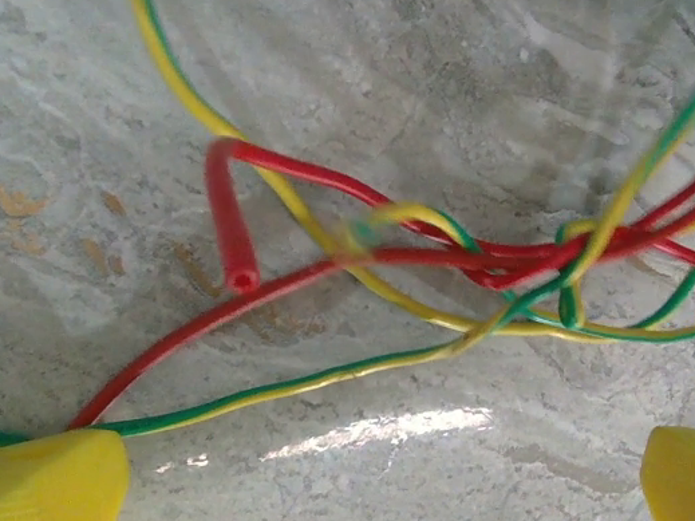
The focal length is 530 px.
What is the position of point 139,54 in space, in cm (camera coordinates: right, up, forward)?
(-3.5, 3.5, 9.1)

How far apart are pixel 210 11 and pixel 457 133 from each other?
0.05 meters

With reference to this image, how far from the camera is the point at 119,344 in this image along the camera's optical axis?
97mm

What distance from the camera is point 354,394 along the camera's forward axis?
11.2 cm

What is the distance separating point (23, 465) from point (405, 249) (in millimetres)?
73

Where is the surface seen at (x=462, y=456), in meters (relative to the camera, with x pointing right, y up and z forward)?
(0.027, -0.046, 0.122)

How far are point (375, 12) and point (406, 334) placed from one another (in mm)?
65

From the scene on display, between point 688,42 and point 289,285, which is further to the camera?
point 688,42

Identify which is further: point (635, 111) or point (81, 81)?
point (635, 111)

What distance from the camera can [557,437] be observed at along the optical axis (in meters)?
0.13

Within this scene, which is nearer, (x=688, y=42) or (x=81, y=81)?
(x=81, y=81)

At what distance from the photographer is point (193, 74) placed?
0.09 m

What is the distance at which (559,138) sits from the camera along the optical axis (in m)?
0.12

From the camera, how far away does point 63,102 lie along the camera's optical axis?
0.290 ft

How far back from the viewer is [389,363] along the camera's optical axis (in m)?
0.11

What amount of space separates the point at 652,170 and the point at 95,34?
12.4cm

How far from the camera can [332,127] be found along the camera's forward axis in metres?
0.10

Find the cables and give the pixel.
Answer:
(514,259)
